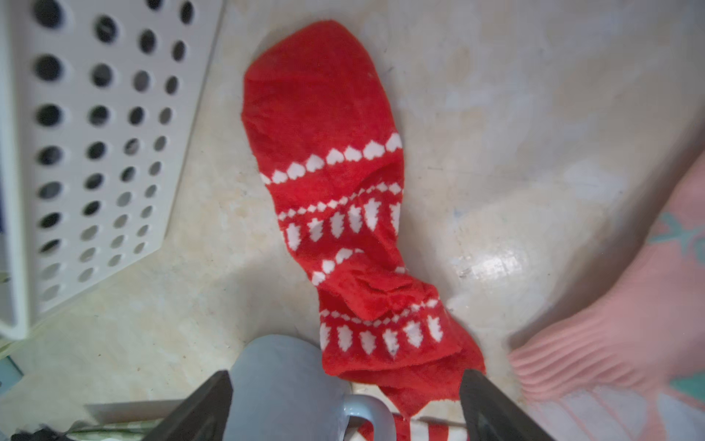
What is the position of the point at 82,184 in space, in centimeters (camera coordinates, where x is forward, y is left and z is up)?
(10.5, 11.3, 2.0)

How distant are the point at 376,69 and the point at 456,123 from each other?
4.5cm

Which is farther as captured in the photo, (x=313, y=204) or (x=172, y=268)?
(x=172, y=268)

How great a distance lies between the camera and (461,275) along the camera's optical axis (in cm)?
14.5

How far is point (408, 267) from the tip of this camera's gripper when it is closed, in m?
0.07

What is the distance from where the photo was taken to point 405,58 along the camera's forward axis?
0.372ft

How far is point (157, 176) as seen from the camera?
14.0 cm

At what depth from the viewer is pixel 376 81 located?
0.11m

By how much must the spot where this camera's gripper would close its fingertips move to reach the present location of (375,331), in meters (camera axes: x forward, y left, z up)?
(0.057, -0.016, -0.005)

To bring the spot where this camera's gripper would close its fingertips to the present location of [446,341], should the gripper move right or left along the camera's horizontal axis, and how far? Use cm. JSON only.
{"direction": "right", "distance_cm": 5.3}

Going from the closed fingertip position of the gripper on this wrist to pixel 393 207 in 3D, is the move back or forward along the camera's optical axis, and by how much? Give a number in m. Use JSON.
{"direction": "forward", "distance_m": 0.028}

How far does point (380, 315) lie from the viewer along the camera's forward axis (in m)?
0.15

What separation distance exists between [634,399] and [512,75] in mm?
175

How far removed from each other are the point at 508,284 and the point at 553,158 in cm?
6.5

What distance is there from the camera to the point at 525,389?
0.15m

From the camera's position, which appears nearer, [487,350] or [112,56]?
[112,56]

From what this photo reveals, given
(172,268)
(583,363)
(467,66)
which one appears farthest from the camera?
(172,268)

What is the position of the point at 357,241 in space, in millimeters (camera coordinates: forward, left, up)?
(132, -5, -4)

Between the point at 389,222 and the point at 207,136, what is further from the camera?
the point at 207,136

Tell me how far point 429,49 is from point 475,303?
0.13 meters

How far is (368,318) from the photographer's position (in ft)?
0.48

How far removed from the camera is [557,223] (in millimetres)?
123

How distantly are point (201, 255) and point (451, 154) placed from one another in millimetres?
183

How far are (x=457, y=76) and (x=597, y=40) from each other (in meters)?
0.05

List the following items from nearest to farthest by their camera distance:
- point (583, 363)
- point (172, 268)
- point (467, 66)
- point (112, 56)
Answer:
1. point (112, 56)
2. point (467, 66)
3. point (583, 363)
4. point (172, 268)

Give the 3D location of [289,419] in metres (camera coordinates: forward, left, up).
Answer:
(0.149, 0.035, -0.104)

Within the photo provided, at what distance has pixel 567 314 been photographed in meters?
0.14
